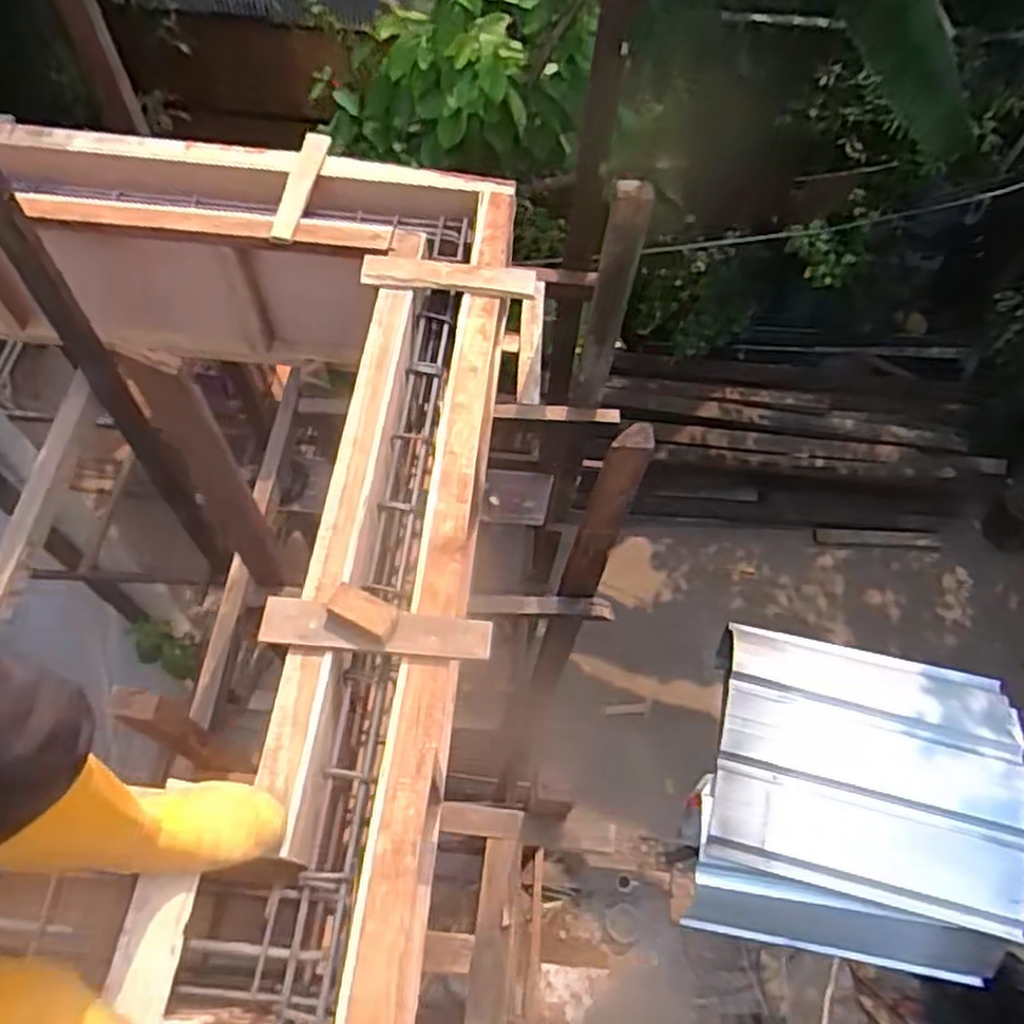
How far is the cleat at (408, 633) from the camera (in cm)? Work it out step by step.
Endpoints: (261, 619), (490, 644)
Actual span ≈ 35.5 cm
Span in the image = √((490 - 261)² + (644 - 619)²) = 230 px
Focal length ≈ 760 px
Distance = focal length × actual span / span in the image = 760 × 35.5 / 230 = 117.3 cm
